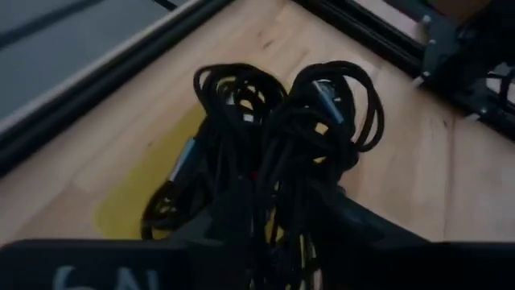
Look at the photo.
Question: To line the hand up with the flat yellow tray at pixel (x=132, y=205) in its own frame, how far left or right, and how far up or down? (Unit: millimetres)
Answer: 118 millimetres left and 65 millimetres down

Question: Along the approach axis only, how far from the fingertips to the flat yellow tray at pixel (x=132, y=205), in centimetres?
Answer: 9.3 centimetres

